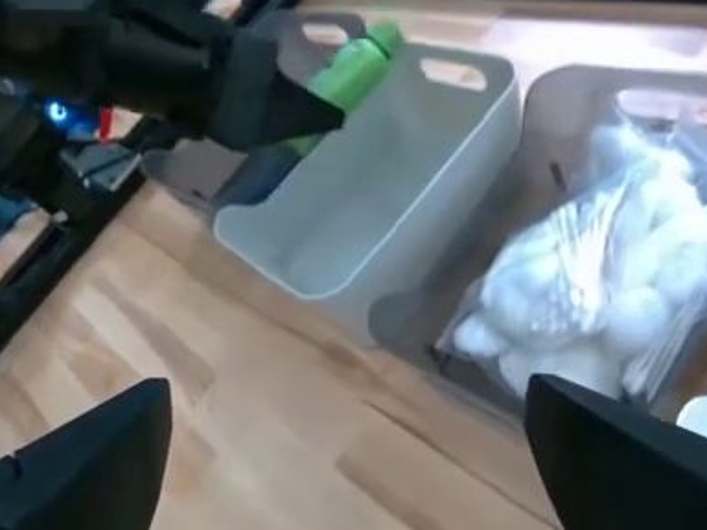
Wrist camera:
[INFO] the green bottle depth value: 38.6cm
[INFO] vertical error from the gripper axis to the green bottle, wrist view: Up by 5.6cm
